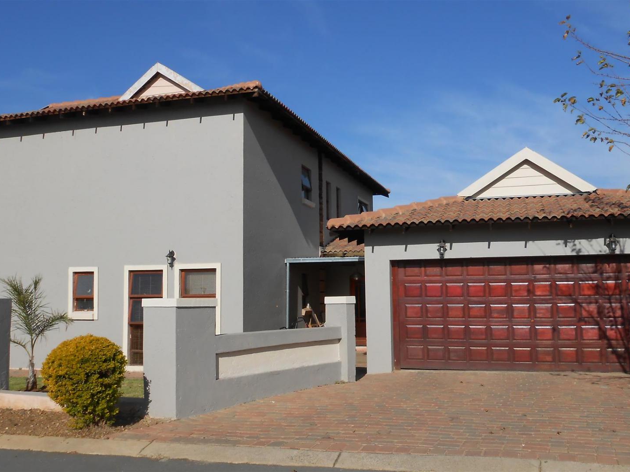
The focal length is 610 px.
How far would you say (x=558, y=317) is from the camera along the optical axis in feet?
39.6

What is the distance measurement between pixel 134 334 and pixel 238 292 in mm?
2789

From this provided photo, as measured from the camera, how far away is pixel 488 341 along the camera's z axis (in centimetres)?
1238

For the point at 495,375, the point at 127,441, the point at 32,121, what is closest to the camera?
the point at 127,441

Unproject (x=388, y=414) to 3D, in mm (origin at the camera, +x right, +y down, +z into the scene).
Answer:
(1015, 2462, 8419)

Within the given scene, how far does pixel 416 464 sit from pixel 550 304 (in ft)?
23.1

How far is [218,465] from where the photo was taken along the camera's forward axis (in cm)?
641

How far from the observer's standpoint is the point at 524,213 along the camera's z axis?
11916 mm

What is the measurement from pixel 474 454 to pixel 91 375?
4.52 m

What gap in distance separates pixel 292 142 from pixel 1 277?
781 cm

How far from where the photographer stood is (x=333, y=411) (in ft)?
28.4

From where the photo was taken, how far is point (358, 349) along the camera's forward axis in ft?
60.8

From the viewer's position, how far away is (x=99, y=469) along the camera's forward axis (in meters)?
6.25

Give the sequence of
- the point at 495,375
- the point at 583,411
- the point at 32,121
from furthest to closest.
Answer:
1. the point at 32,121
2. the point at 495,375
3. the point at 583,411

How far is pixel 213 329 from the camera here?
864 centimetres

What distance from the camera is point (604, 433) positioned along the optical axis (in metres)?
7.17

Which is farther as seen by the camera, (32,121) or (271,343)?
(32,121)

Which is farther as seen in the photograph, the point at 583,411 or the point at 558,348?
the point at 558,348

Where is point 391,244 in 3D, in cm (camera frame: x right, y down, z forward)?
(162, 19, 1287)

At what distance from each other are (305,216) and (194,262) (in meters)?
4.35

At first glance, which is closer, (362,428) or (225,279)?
(362,428)

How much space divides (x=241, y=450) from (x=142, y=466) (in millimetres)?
1047

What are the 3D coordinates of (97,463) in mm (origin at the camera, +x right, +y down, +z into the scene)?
(-2303, 2418, 6463)
